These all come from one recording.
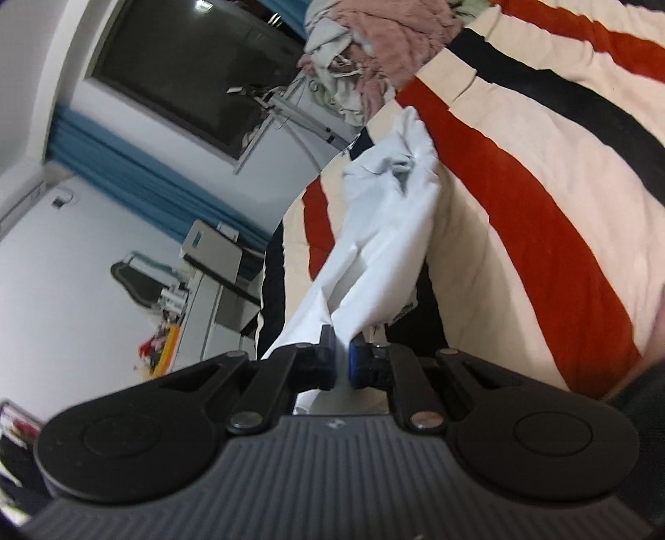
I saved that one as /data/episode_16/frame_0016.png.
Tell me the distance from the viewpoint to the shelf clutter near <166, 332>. The camera is 137 cm from the shelf clutter near <166, 332>.
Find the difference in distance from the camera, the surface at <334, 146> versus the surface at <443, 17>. Roughly 71 cm.
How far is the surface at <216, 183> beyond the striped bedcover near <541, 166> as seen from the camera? Looks like 173 cm.
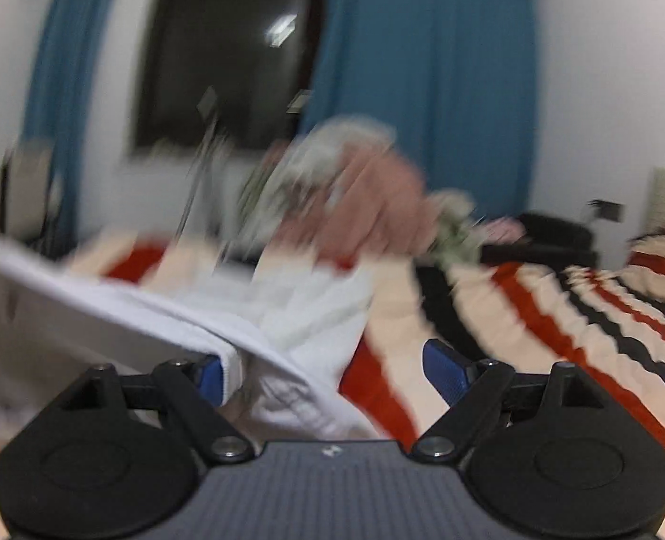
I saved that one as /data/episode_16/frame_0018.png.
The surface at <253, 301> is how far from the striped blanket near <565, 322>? ~58 cm
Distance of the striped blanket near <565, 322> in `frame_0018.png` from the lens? It's roughly 58 cm from the lens.
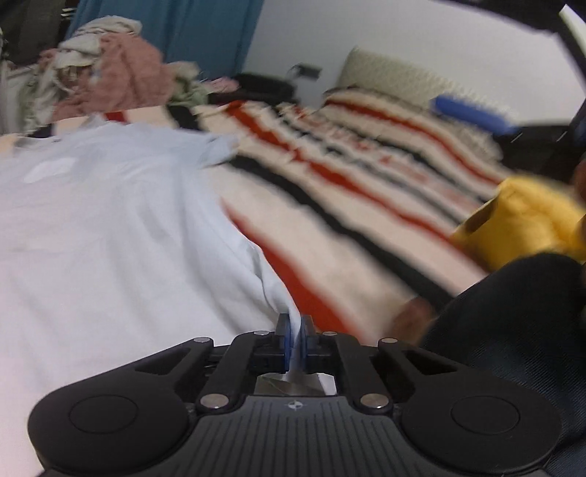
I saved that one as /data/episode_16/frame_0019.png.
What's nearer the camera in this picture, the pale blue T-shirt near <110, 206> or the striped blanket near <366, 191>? The pale blue T-shirt is the nearer one.
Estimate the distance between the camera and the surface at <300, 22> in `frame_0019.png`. Looks like 137 cm.
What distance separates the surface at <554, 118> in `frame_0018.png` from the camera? The camera is 163 cm from the surface at <554, 118> in `frame_0018.png`.
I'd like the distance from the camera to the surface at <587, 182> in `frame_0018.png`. It's about 142 cm away.
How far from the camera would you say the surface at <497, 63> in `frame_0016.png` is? Close to 48 cm.
